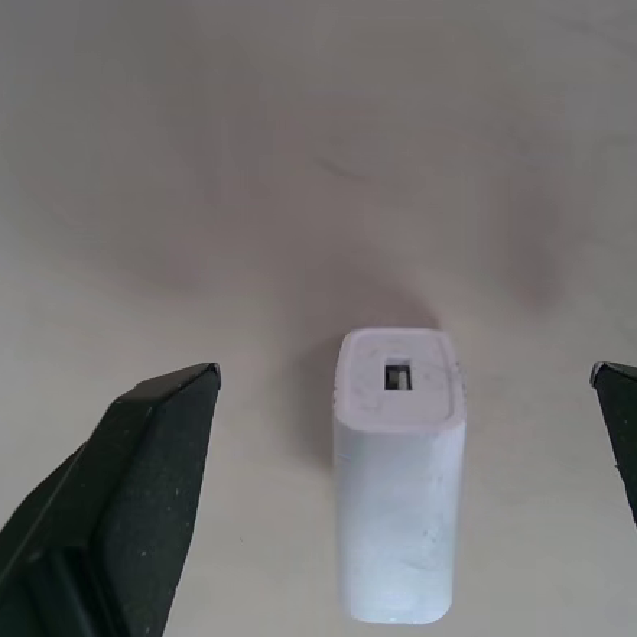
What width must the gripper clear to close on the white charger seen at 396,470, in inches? 0.9 inches
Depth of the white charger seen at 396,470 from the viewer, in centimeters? 9.5 centimeters
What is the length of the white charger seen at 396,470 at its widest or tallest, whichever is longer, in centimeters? 5.8 centimeters
